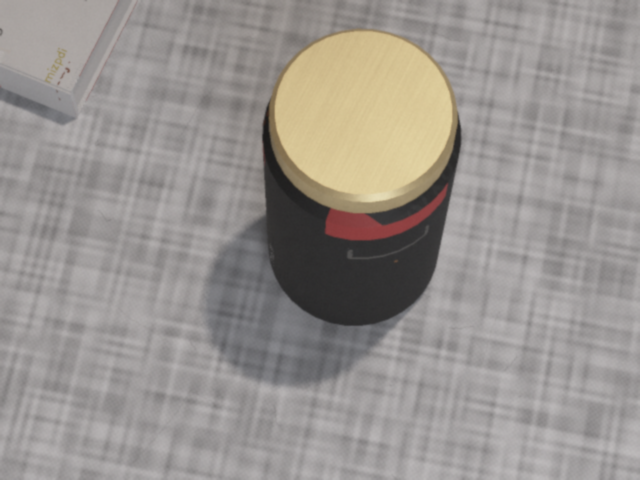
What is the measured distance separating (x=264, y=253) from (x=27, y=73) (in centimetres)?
12.4

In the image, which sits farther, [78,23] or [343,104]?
[78,23]

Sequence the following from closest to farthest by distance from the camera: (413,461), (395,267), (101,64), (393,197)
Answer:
(393,197)
(395,267)
(413,461)
(101,64)

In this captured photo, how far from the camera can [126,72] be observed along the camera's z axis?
81.2 cm

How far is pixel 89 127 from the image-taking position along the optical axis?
0.803m

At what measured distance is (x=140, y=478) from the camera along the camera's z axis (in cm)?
75.2

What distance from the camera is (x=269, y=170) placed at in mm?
664

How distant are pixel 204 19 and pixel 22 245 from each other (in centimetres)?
12.9

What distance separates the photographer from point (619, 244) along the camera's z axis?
78.7 centimetres

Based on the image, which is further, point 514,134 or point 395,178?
point 514,134

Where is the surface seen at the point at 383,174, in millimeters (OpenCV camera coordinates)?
(22, -22, 641)

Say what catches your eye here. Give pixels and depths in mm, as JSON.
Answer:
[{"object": "jar", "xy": [358, 174], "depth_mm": 641}]

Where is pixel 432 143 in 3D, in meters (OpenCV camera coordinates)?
(0.039, -0.033, 0.645)

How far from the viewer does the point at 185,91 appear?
0.809 metres

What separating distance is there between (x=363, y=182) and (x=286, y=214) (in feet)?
0.159

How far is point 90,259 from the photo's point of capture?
783 millimetres

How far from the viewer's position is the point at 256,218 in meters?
0.790

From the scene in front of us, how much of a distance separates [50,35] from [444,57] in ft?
0.557
